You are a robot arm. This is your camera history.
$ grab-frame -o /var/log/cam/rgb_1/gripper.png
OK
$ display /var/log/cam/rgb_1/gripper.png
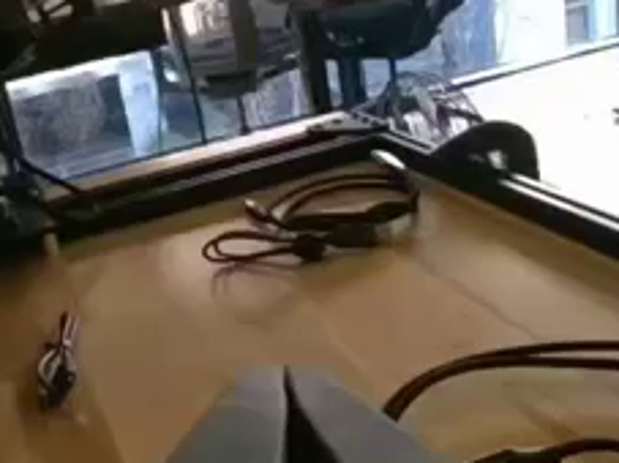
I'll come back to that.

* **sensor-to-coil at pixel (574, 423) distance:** 41.4 cm
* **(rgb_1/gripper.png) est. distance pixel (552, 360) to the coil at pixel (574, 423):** 4.4 cm
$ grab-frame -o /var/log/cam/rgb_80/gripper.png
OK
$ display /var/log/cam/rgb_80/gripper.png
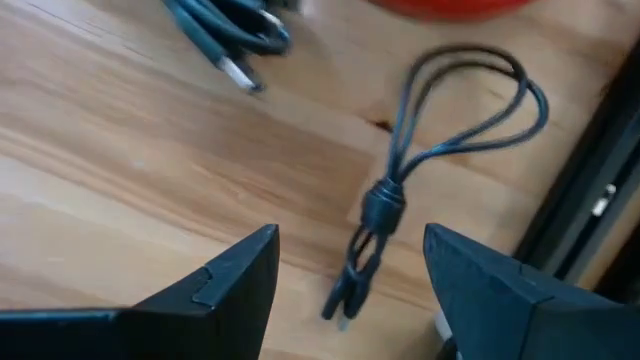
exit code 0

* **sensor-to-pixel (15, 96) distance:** 13.5 cm
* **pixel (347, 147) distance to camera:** 15.5 cm
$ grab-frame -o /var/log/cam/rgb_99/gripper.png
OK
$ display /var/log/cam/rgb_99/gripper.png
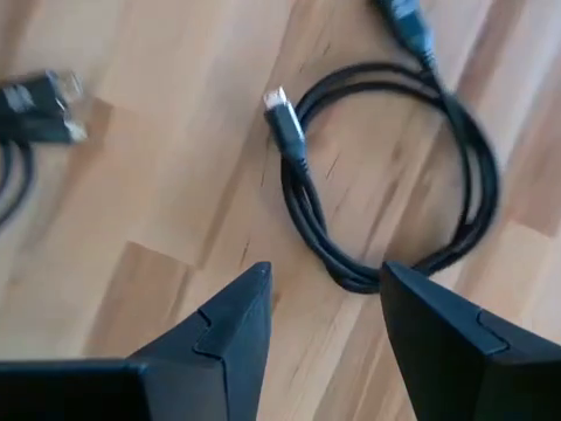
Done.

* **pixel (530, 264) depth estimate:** 21.3 cm
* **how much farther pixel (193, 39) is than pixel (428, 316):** 13.1 cm
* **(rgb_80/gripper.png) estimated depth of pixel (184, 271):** 16.2 cm
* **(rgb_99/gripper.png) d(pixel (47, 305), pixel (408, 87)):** 23.2 cm
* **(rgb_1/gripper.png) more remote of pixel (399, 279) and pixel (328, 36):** pixel (328, 36)
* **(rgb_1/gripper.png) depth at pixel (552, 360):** 45.1 cm
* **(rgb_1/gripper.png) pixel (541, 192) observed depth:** 65.1 cm
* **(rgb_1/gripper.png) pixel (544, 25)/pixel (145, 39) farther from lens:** pixel (544, 25)
